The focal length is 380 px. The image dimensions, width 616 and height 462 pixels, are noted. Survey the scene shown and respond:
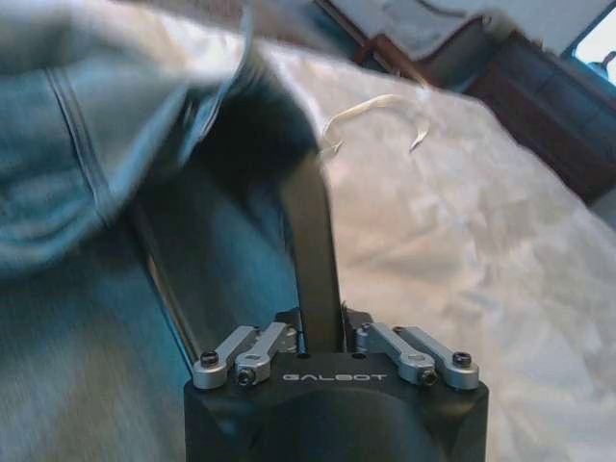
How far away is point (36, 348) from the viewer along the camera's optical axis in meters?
0.222

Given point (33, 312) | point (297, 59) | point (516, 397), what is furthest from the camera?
point (297, 59)

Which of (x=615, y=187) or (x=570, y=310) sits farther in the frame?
(x=615, y=187)

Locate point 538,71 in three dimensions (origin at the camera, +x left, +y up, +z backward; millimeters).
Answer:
(-1556, 1076, -2469)

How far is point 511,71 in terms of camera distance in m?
2.572

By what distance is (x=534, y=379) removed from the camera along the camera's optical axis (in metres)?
0.453

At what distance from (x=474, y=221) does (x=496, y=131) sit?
2.499ft

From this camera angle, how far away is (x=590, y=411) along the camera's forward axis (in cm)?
44.9

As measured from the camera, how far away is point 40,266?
21.7 cm

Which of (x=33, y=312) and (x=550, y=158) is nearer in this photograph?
(x=33, y=312)

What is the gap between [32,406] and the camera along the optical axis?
206 mm

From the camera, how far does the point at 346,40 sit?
141.18 inches

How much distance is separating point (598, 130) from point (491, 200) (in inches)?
87.62

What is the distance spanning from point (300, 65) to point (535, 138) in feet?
8.128

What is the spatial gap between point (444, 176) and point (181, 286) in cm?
57.1

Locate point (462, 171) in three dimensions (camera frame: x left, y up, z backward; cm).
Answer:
(-32.7, 12.8, -77.3)

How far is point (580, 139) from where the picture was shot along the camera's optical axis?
2.381 metres
